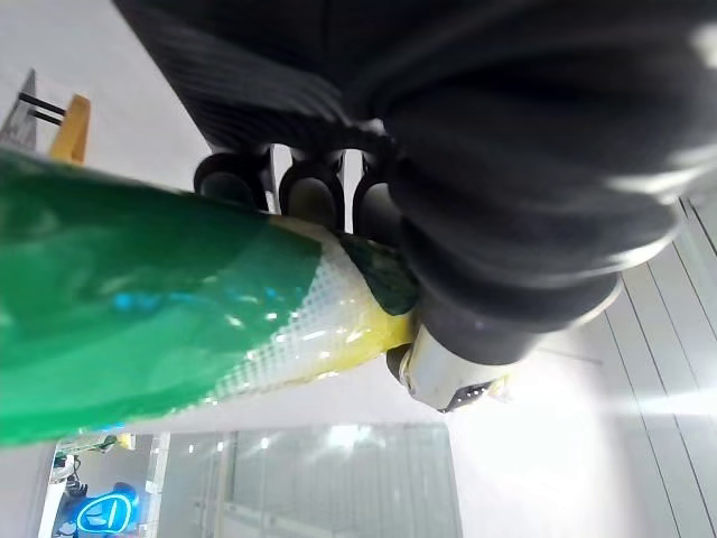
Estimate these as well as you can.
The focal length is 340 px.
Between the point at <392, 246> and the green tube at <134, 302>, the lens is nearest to the green tube at <134, 302>.
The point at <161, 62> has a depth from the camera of 6.7 centimetres.
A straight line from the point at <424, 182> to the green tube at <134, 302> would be 5.0 centimetres long.
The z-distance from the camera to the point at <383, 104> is 6.1 centimetres.
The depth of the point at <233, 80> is 6.8 centimetres.
